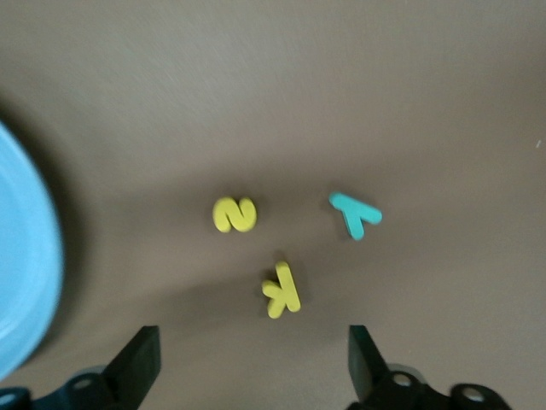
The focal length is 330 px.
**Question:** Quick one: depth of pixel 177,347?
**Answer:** Roughly 0.219 m.

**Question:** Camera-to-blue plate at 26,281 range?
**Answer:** I'd estimate 0.184 m.

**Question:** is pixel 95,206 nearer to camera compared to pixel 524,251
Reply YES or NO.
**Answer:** YES

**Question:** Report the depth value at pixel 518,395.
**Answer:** About 0.269 m.

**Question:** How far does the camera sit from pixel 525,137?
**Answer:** That's 0.218 m.

